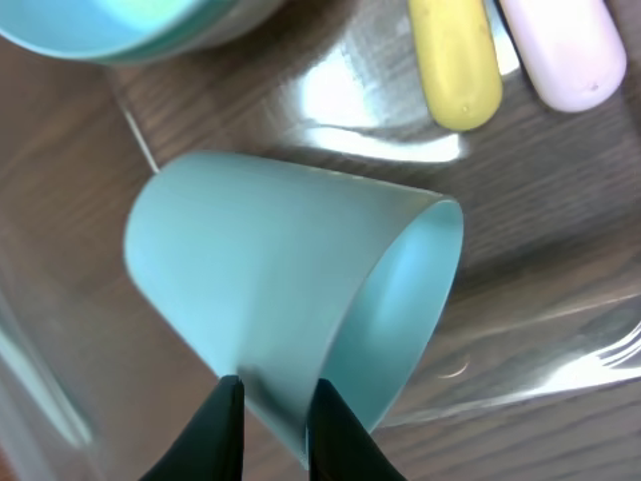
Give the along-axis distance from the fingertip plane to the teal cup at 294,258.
1.3 cm.
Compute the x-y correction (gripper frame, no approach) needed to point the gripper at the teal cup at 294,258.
Right 0.4 cm and up 2.7 cm.
